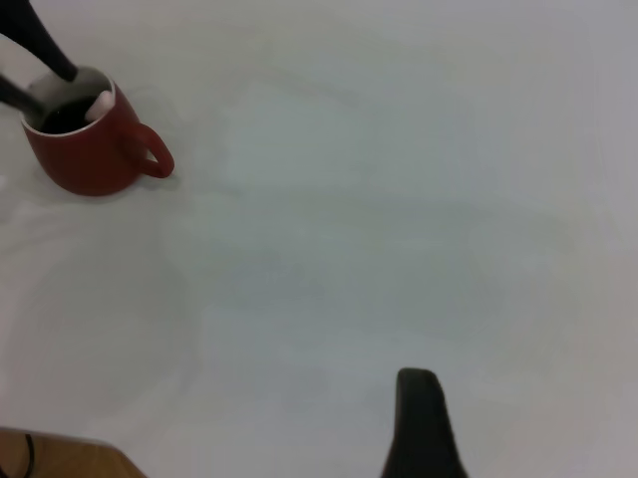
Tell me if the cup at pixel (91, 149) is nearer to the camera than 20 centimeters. no
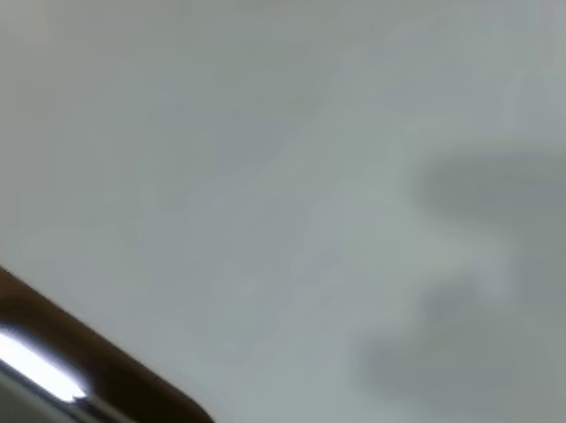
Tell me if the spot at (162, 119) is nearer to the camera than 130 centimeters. yes
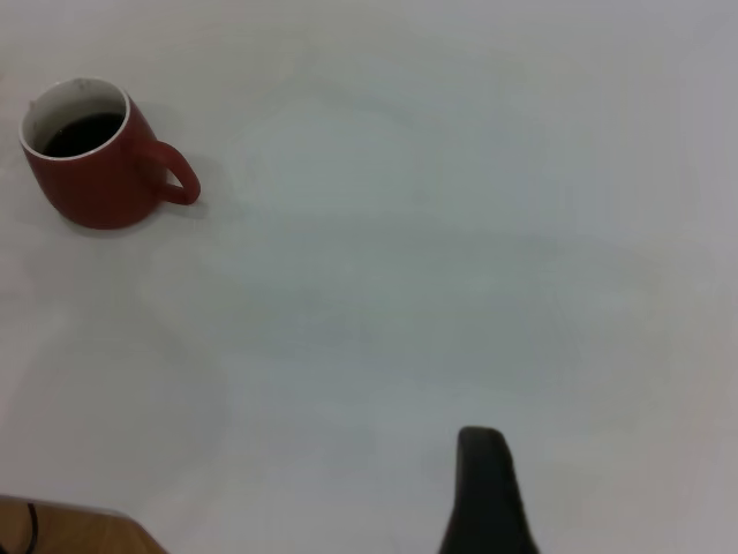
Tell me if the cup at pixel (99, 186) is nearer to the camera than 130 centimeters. yes
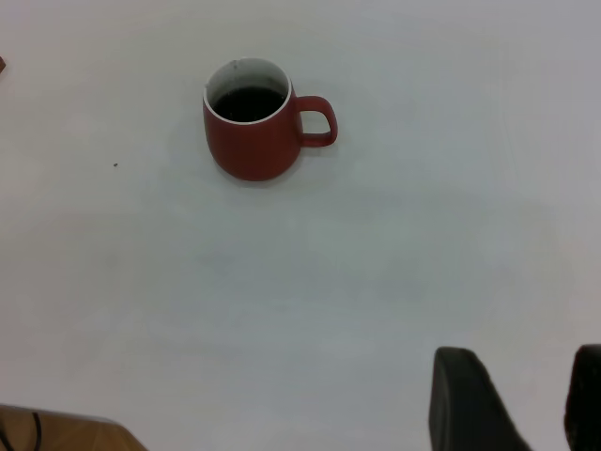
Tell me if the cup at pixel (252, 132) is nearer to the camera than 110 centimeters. yes
